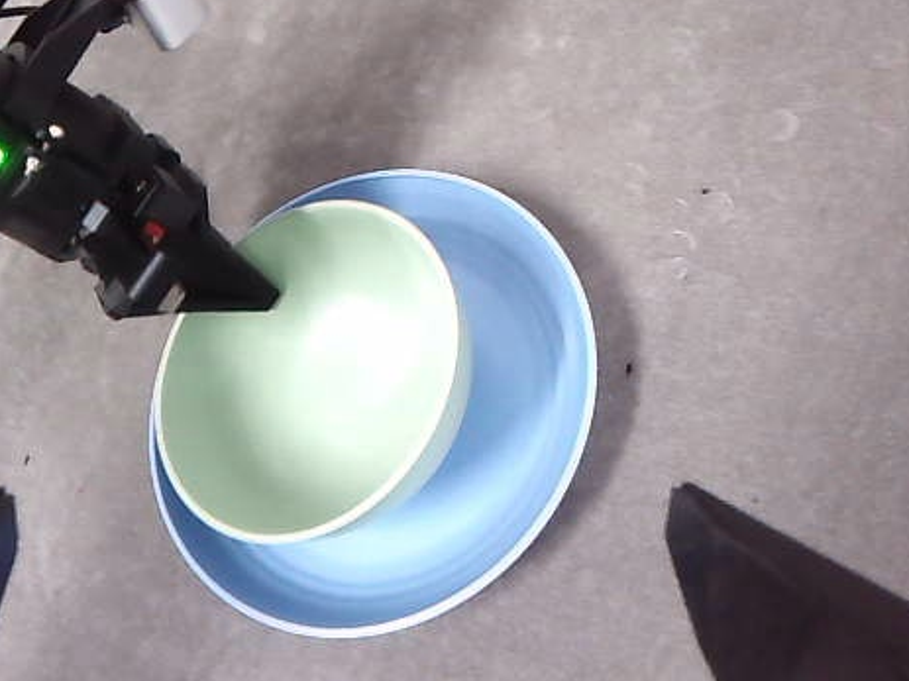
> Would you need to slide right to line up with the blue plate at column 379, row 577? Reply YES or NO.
YES.
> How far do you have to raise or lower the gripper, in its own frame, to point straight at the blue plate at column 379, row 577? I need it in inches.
Down by 5.9 in.
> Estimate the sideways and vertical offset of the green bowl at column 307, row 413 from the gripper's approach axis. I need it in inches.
Left by 0.6 in, down by 4.3 in.
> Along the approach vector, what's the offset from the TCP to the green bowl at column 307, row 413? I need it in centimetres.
About 23.0 cm.
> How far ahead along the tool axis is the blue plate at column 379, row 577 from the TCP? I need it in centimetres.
About 17.3 cm.
